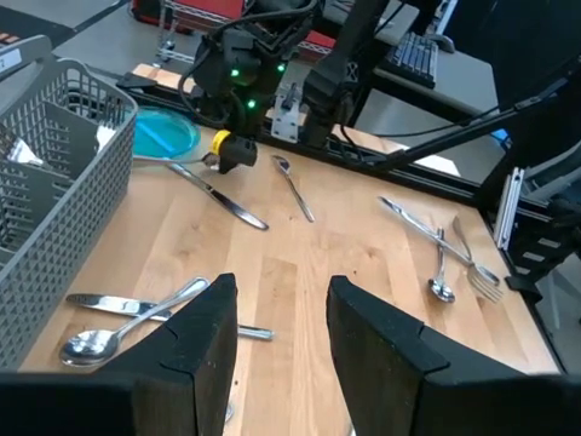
**If the centre marker had to be moved to sit on the silver knife near [116, 304], should the marker go left or right?**
Left

**Which of the gripper's sides, left or right, faces away from the spoon near [92, 346] from the wrist camera's view?**
Right

**With the camera turning leftward, would whatever is at the centre of the current view leave the shot later or earlier than the spoon near [92, 346]?**
Earlier

